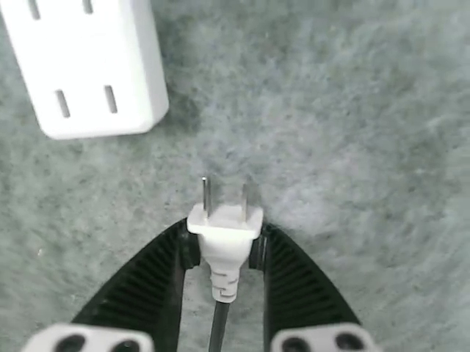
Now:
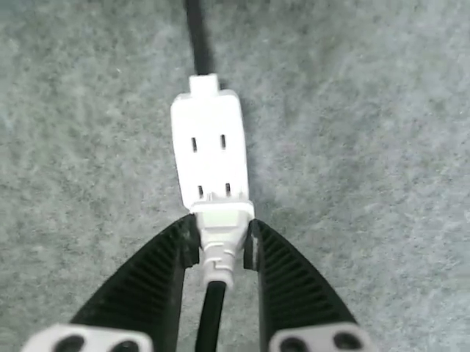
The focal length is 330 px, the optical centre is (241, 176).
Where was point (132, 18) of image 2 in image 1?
out of view
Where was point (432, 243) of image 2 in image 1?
out of view
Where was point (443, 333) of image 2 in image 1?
out of view
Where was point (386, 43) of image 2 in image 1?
out of view
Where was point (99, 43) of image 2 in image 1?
out of view
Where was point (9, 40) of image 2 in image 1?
out of view
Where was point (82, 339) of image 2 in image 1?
on the gripper
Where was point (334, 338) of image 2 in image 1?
on the gripper
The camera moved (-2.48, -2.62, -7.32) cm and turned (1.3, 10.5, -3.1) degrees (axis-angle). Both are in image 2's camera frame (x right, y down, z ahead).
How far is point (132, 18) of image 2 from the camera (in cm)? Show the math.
Same point in image 1: out of view, so can't triangulate
Estimated depth ≈ 13.0 cm
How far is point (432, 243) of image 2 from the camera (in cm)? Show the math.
Same point in image 1: out of view, so can't triangulate
Estimated depth ≈ 18.5 cm
